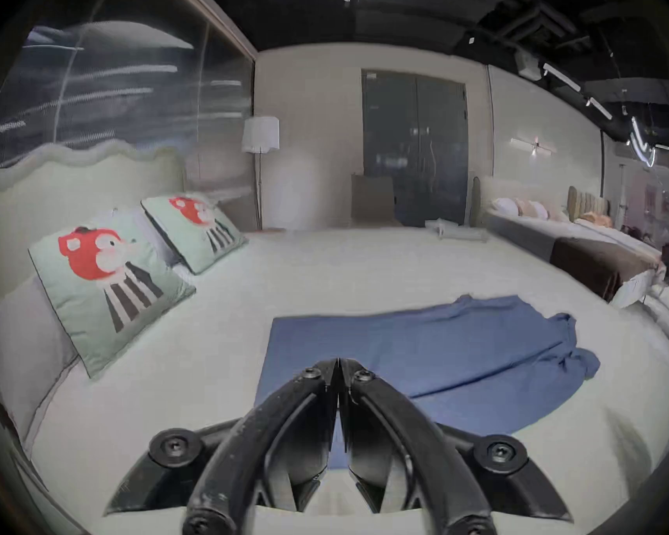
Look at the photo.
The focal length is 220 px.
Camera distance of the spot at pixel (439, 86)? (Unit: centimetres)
Its depth is about 207.1 centimetres.
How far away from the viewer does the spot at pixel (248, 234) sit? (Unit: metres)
1.280 metres, roughly.
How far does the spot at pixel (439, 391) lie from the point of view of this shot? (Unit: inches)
Looks like 11.0 inches.
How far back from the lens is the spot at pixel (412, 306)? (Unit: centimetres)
Around 50.6 centimetres.
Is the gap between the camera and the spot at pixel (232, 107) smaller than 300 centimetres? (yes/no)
yes
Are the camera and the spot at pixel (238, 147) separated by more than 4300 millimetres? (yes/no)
no
